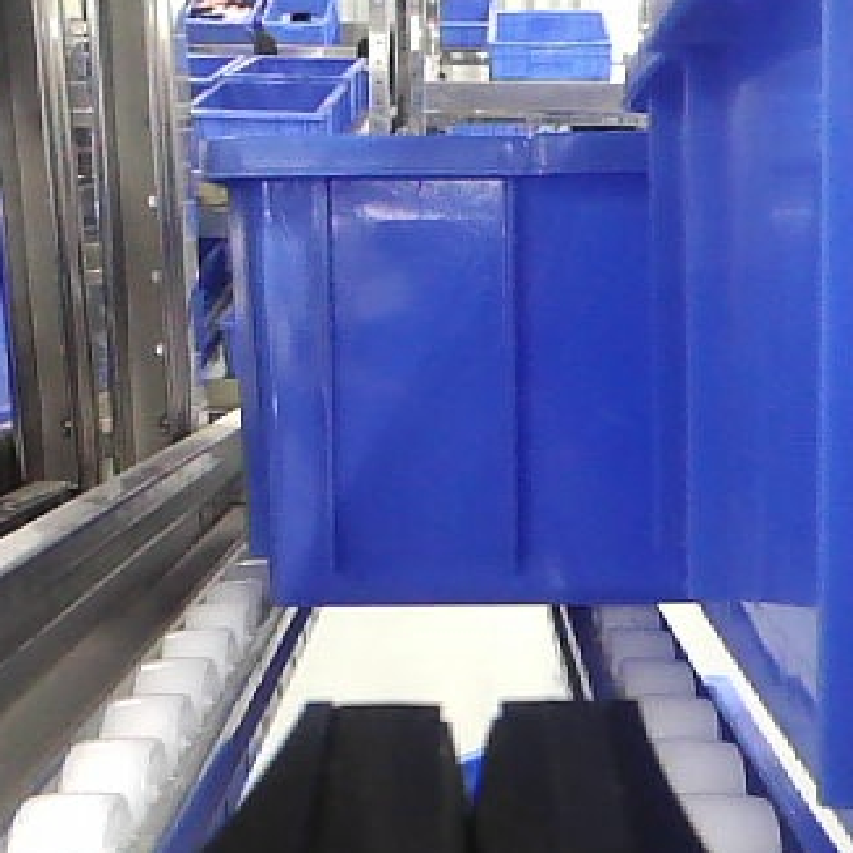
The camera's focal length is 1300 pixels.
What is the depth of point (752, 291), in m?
0.322
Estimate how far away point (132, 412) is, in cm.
88.8
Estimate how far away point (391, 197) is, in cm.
47.8
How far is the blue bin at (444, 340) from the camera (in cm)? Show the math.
Physical size ≈ 17.3 cm
Opposite edges: (436, 138), (455, 601)
Size in the image = √((455 - 436)² + (601 - 138)²) = 463 px
Depth = focal length · physical size / size in the image = 1300 · 17.3 / 463 = 48.6 cm
